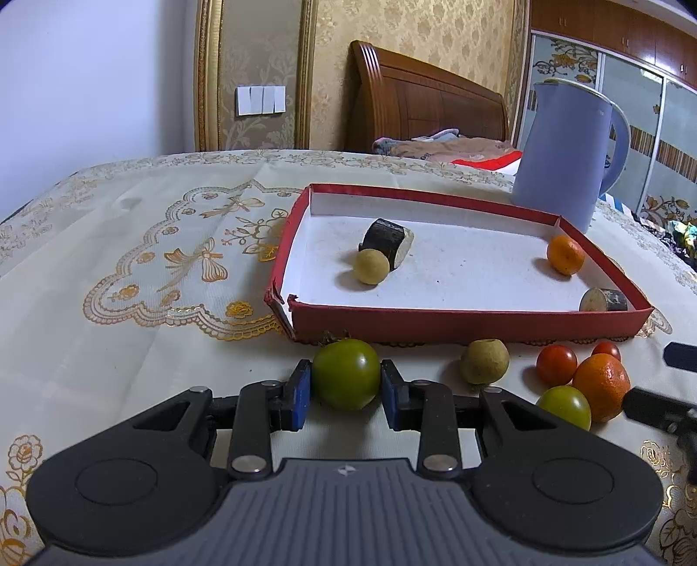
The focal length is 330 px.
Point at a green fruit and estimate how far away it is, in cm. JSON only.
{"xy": [347, 366], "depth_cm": 13.5}
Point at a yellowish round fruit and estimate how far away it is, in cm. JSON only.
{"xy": [371, 266], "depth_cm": 23.5}
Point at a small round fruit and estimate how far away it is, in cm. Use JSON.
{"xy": [565, 402], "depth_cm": 13.0}
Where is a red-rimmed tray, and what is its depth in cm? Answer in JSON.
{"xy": [475, 276], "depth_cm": 26.9}
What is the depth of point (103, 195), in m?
0.385
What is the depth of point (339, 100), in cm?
111.7
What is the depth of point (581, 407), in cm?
12.6
